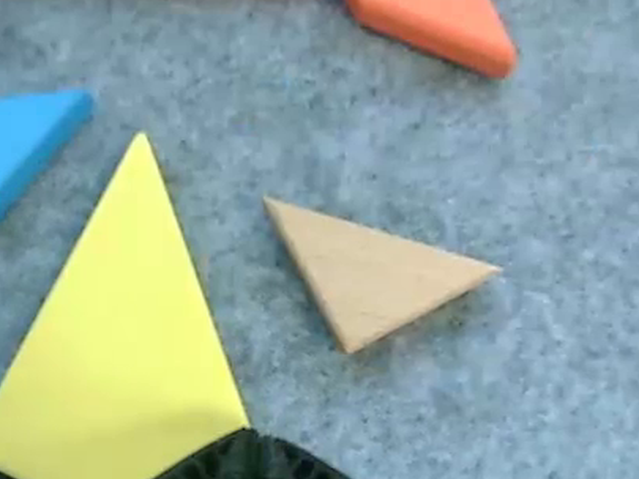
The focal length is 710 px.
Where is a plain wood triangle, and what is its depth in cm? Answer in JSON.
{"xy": [371, 273], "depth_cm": 13.3}
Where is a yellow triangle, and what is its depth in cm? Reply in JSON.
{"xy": [119, 366], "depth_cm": 13.0}
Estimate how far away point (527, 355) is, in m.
0.142
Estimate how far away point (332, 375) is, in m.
0.140
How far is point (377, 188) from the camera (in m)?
0.146
